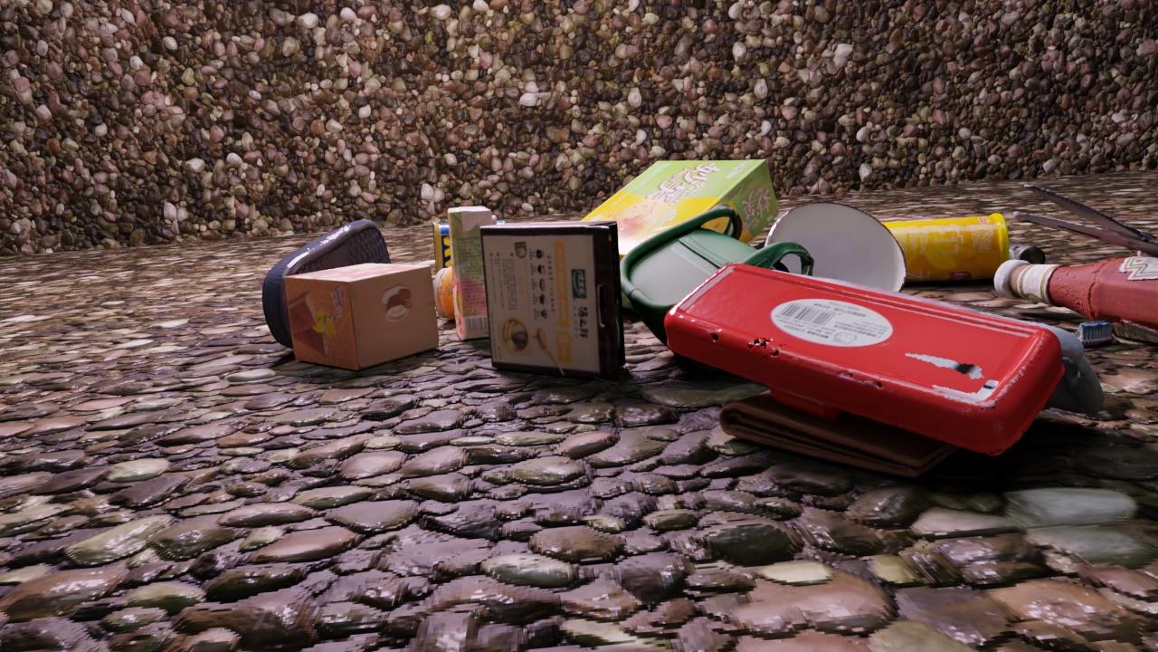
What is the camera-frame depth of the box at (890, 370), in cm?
45.7
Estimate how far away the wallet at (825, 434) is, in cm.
45.2
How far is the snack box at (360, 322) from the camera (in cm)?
74.1
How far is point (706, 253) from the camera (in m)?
0.596
